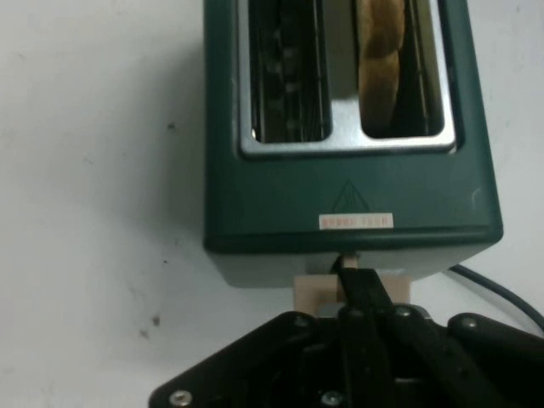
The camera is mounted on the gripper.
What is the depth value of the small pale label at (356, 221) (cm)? 21.2 cm
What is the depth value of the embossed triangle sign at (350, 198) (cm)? 21.4 cm
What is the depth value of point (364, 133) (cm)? 24.1 cm
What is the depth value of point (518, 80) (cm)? 40.2 cm
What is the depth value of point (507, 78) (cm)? 40.3 cm
